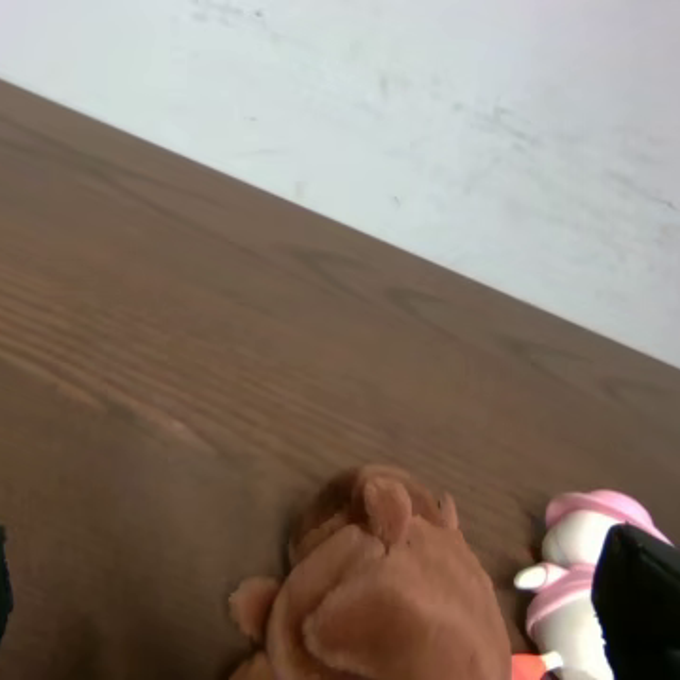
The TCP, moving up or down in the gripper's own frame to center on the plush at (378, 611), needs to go 7.9 cm down.
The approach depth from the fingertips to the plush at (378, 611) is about 5.7 cm.
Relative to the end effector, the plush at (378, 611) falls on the right.
